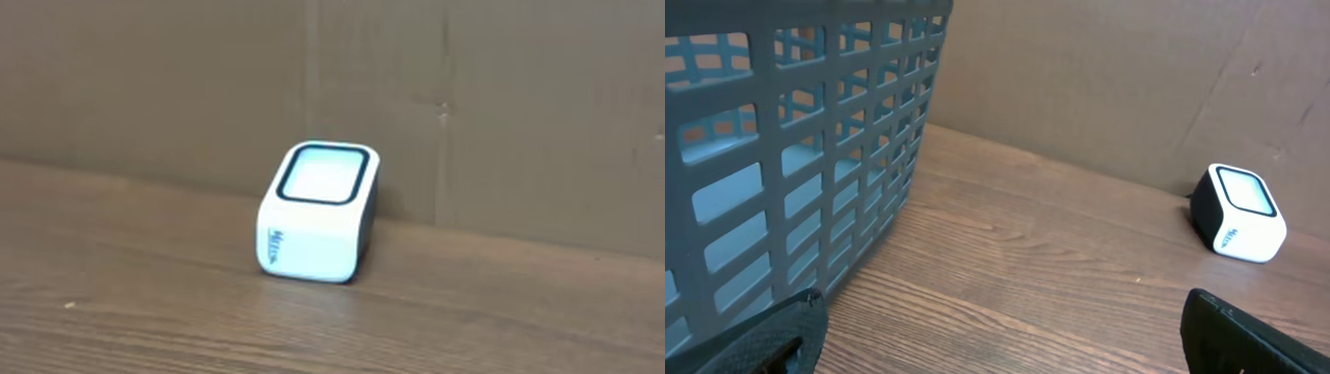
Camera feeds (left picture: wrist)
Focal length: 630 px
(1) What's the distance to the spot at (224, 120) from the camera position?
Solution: It's about 28.6 in away.
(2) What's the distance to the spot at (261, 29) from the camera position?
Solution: It's about 26.5 in away.
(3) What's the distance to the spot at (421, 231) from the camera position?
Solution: It's about 25.2 in away.
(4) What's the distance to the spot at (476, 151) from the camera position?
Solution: It's about 24.2 in away.
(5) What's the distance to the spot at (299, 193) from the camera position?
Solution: It's about 21.6 in away.
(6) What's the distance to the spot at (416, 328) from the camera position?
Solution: It's about 18.4 in away.
